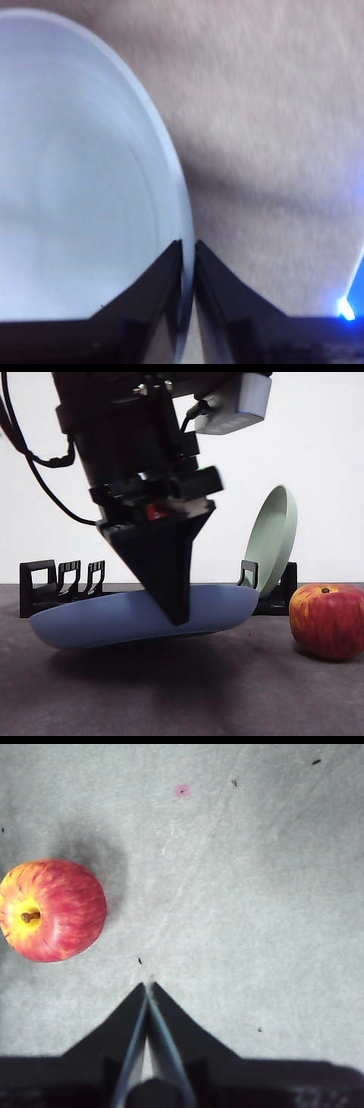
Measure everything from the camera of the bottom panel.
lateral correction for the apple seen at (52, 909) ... Left
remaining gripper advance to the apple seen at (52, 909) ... 4 in
